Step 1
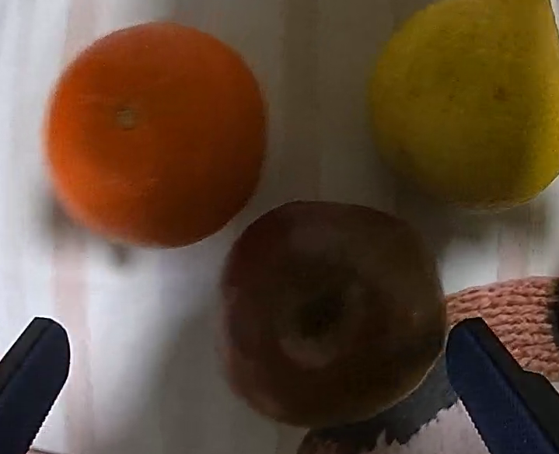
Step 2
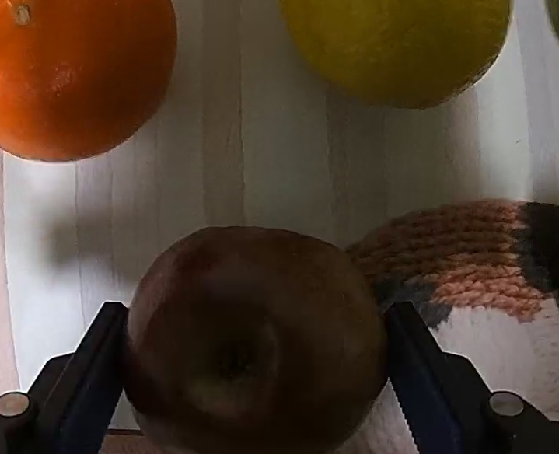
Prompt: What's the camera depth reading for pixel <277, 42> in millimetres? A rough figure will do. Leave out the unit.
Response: 140

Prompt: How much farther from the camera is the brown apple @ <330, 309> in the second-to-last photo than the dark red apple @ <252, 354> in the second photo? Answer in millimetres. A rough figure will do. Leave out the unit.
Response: 25

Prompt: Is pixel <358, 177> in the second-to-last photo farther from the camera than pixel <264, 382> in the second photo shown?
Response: Yes.

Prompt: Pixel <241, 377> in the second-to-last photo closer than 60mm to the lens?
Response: No.

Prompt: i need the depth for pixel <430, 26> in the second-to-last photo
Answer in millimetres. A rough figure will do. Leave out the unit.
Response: 107

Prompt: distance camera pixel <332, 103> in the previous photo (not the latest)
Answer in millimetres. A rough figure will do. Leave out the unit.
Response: 156

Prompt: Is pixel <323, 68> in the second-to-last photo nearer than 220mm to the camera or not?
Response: Yes.

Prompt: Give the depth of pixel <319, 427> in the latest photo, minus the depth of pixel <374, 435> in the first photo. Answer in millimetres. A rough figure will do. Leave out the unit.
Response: -81

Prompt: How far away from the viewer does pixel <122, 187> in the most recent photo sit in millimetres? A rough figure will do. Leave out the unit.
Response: 140

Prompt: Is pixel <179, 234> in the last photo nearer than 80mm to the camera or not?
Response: No.

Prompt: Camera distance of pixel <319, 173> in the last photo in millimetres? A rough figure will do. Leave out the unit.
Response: 143

